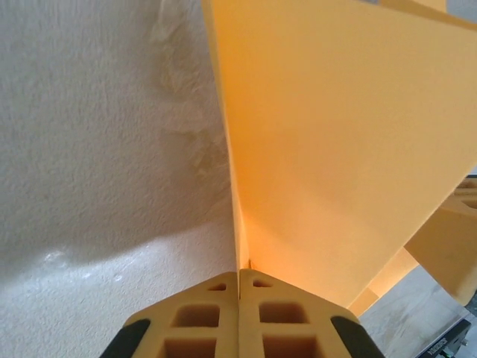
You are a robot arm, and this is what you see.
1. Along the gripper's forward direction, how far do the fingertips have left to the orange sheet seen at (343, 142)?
17 millimetres
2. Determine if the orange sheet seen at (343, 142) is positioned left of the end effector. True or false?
false
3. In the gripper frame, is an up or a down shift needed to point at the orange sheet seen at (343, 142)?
up
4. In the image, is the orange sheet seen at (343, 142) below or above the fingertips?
above
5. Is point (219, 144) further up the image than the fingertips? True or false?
true
